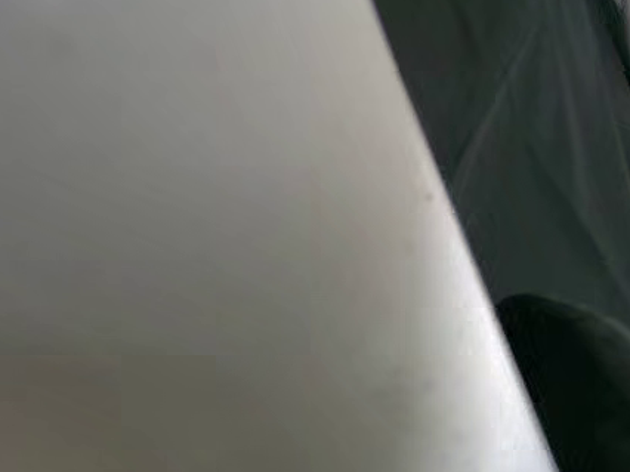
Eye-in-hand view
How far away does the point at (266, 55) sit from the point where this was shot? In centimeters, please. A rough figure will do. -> 6 cm
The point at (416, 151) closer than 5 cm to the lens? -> no
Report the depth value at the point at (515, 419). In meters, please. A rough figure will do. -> 0.06 m
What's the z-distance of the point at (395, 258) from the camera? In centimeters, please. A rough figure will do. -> 6 cm
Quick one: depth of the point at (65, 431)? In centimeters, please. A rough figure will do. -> 6 cm
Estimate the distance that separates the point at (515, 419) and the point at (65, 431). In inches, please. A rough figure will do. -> 2 in
